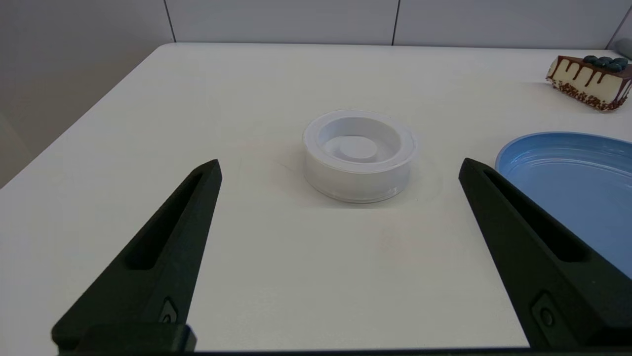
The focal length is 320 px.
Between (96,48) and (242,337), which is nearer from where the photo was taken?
(242,337)

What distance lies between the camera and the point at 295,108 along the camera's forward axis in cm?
40.1

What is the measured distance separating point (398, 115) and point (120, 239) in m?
0.316

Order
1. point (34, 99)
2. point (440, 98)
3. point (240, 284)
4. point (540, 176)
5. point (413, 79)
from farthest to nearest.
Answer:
1. point (34, 99)
2. point (413, 79)
3. point (440, 98)
4. point (540, 176)
5. point (240, 284)

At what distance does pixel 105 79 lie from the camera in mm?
619

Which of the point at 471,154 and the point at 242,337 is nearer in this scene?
the point at 242,337

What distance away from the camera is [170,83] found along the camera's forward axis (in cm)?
44.8

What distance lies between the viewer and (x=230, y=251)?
0.772 ft

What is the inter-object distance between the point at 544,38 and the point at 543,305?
69.0 cm

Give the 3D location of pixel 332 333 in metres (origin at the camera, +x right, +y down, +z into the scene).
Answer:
(0.007, 0.091, 0.192)

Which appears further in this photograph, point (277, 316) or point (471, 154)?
point (471, 154)

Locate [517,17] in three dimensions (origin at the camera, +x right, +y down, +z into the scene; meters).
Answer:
(0.349, -0.293, 0.559)

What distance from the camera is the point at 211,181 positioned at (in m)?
0.106

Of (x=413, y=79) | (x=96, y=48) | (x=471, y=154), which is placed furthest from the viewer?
(x=96, y=48)

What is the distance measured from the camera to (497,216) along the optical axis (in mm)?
95

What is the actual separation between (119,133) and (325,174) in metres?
0.248

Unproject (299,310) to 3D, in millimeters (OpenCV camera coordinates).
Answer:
(-13, 81, 202)

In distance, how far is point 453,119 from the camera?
1.266 ft

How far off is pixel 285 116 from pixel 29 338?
29.1cm

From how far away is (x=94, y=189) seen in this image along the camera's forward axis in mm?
283

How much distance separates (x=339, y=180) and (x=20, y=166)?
88.4 centimetres

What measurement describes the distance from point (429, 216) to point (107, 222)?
0.263 meters

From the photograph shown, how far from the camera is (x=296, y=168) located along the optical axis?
1.020ft
